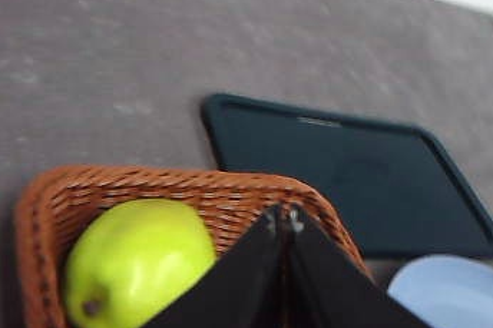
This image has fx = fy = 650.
> Which side would I find the basket at (x=46, y=225) on relative to my fingers, left or right?
Left
> Ignoring left-right and up-down, how far ahead of the fingers along the tool axis is the basket at (x=46, y=225), in cm?
15.3 centimetres
